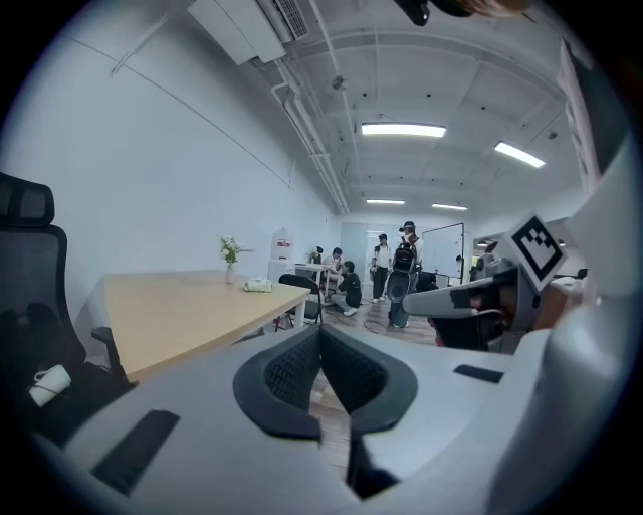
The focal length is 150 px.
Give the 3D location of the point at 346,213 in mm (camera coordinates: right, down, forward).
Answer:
(931, -1438, 5271)

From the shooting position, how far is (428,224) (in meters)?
4.470

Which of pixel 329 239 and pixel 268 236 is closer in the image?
pixel 268 236

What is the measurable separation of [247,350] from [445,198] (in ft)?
21.123

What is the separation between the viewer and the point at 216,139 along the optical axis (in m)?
1.067

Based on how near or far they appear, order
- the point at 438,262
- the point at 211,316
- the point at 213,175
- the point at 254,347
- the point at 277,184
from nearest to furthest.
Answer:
the point at 254,347, the point at 211,316, the point at 213,175, the point at 277,184, the point at 438,262

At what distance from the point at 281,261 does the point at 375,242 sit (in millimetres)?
3758

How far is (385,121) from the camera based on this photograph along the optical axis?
2.052 metres

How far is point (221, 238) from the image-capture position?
79.1 cm

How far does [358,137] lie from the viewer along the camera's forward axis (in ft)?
9.522

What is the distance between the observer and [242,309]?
0.546 m

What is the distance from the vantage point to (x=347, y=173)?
14.287ft

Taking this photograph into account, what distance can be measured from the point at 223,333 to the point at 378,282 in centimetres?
340.0

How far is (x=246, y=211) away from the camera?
164.6cm

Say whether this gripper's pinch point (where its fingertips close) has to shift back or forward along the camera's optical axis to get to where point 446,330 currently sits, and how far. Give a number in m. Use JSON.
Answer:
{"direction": "forward", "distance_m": 0.024}

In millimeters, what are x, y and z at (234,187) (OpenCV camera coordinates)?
(-914, -710, 1420)

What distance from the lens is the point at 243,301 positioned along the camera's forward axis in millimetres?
638

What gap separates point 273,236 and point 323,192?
2562 mm

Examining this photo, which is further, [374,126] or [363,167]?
[363,167]

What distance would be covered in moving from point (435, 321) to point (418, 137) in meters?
4.032

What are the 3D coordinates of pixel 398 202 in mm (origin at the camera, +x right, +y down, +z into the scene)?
(2476, -1621, 4347)

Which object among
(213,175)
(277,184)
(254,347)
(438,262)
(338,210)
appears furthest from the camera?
(338,210)

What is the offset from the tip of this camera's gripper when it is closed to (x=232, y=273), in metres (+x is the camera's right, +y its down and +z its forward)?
(-0.580, 0.073, 0.797)

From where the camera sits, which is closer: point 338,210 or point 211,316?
point 211,316

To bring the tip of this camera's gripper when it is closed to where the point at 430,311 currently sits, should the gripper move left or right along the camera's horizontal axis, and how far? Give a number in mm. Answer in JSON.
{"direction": "right", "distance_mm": 106}

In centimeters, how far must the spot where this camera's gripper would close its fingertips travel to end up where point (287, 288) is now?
94.8

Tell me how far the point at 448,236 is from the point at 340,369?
3.206 metres
